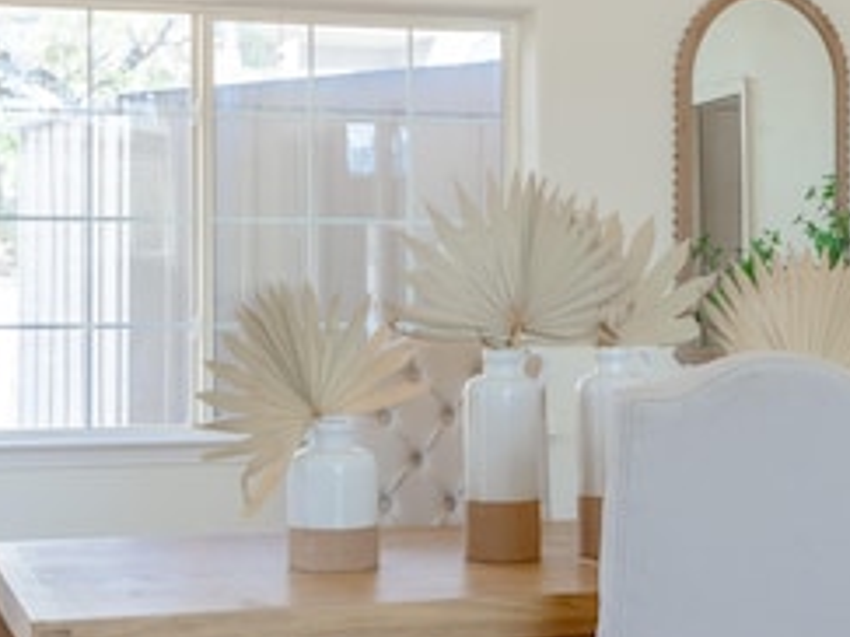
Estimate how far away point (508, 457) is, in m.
2.83
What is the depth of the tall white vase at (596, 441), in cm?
281.8
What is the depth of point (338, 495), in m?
2.77
